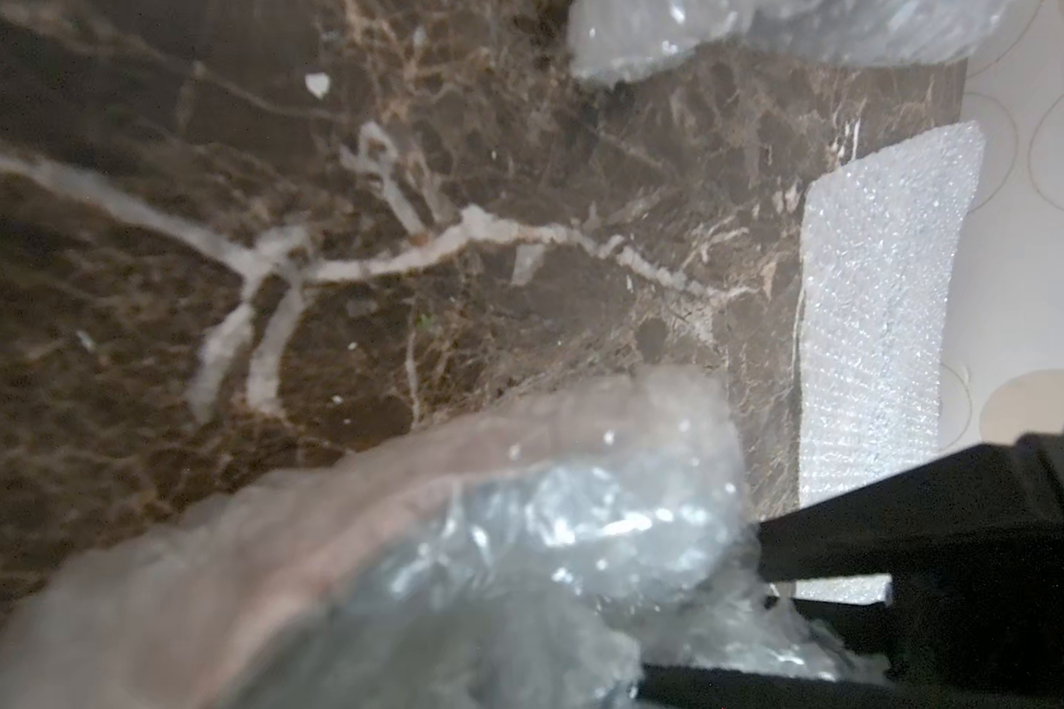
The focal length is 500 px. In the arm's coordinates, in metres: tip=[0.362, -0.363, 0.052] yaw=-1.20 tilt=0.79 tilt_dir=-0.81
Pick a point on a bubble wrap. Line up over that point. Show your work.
Bubble wrap: at (883, 26)
Going straight down, the gripper lands at: (435, 593)
Offset right in the picture: about 0.079 m
Offset up in the picture: about 0.120 m
Picture right, in the arm's axes = (cos(yaw), sin(yaw)) = (cos(-1.20), sin(-1.20)) = (0.362, -0.932)
Picture up, in the arm's axes = (-sin(yaw), cos(yaw)) = (0.932, 0.362)
Move = offset right * picture right + offset up * picture up = 0.079 * (0.362, -0.932) + 0.120 * (0.932, 0.362) = (0.140, -0.030) m
Goal = tip + move = (0.362, -0.363) + (0.140, -0.030) = (0.502, -0.393) m
Distance to move = sqrt(0.140^2 + (-0.030)^2) = 0.143 m
Lined up to begin with (within 0.02 m)? 0.143 >= 0.02, so no
